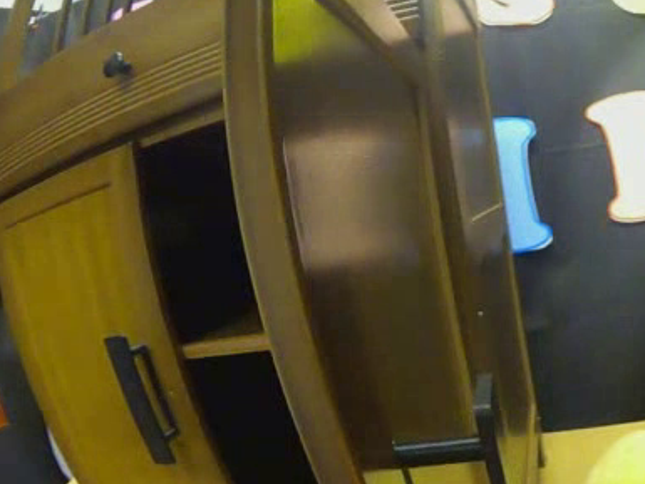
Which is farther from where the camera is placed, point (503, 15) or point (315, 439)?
point (503, 15)

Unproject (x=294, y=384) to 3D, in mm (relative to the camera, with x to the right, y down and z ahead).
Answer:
(-8, 35, 118)

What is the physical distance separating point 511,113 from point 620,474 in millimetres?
730

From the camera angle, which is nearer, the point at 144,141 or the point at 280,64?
the point at 280,64

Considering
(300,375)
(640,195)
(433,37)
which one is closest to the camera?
(300,375)

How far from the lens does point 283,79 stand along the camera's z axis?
0.125 m

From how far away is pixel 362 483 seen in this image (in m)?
0.119

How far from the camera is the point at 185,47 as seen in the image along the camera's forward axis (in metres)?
0.424

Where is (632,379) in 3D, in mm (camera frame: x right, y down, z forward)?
(583, 297, 863)

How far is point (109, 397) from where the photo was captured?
52.1cm

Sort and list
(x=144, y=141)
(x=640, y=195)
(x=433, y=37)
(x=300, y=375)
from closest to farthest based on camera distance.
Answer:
(x=300, y=375), (x=433, y=37), (x=144, y=141), (x=640, y=195)

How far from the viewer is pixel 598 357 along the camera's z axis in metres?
0.884

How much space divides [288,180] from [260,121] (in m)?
0.017

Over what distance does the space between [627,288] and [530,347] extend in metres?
0.226

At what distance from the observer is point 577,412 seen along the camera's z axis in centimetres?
90.1

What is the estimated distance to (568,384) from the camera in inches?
35.59

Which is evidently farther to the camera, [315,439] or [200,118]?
[200,118]

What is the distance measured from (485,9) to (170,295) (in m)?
0.812

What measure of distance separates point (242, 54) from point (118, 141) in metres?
0.395

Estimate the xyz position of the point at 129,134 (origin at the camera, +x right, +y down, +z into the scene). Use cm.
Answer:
(-18.2, -11.0, 45.7)

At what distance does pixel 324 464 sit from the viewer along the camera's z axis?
11.9 centimetres

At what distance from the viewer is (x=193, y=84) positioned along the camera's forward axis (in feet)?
1.379

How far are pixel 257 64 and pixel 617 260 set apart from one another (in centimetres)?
93.5
